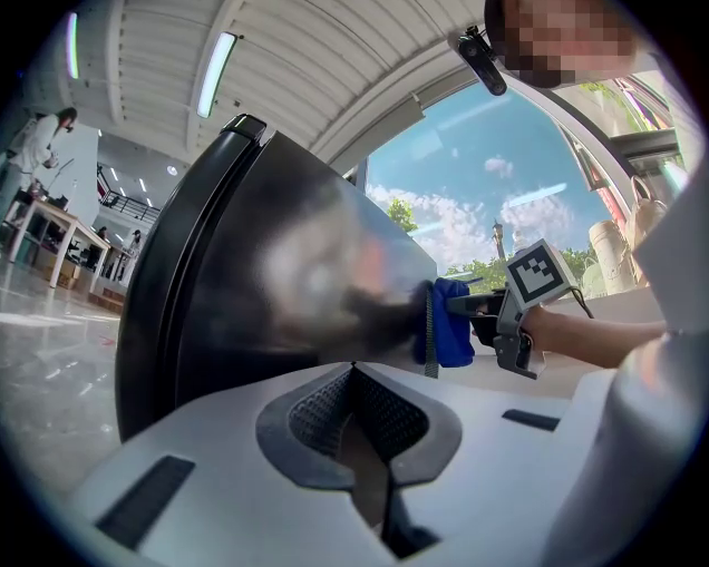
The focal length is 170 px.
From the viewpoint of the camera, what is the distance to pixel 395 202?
1.34 m

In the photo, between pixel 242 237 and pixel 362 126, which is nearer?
pixel 242 237

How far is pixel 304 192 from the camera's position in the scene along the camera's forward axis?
0.425 ft

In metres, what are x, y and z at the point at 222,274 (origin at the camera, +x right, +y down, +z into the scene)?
(-0.075, -0.005, 0.082)

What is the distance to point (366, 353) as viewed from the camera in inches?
6.07

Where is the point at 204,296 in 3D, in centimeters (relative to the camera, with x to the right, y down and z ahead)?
(-8.1, 0.7, 7.3)

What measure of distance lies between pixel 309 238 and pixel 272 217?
0.105ft

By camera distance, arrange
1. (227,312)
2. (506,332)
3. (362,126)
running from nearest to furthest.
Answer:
(227,312) < (506,332) < (362,126)

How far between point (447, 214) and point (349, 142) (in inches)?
70.31

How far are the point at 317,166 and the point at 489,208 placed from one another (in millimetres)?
1229

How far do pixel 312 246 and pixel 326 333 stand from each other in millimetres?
69

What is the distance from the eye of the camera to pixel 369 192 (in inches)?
61.11

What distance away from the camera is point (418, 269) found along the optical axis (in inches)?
10.28

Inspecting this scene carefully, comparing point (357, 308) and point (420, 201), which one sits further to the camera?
point (420, 201)

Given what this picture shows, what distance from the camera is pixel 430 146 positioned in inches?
47.52

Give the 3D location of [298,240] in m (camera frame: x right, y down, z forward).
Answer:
(-0.042, -0.033, 0.120)

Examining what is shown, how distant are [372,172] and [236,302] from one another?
6.423 ft

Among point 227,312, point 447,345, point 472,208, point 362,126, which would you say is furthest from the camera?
point 362,126

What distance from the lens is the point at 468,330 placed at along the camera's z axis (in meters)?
0.27

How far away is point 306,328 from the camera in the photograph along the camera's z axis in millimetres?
115

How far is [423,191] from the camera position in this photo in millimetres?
1196

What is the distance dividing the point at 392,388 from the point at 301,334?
6.9cm

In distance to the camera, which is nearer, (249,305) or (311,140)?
(249,305)
